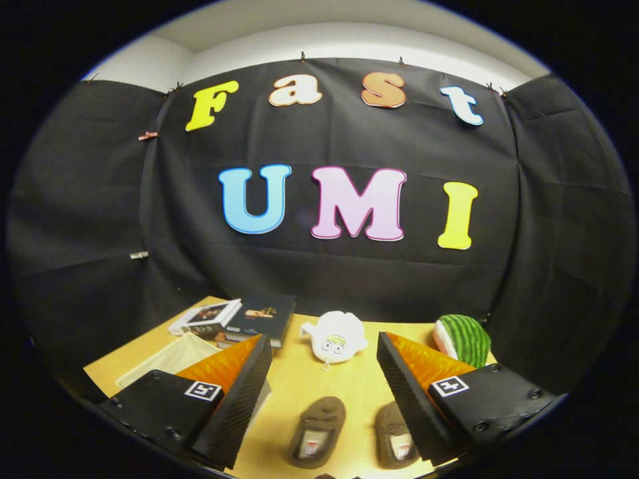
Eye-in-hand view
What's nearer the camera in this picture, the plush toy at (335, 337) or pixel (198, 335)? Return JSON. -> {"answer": "plush toy at (335, 337)"}
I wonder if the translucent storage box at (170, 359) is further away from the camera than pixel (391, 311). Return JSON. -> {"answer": false}
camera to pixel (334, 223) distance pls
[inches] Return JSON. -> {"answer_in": 33.0}
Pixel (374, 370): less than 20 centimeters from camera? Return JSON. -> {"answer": false}
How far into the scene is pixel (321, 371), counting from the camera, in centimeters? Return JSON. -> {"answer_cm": 47.3}
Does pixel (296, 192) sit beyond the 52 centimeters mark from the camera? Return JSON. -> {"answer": true}
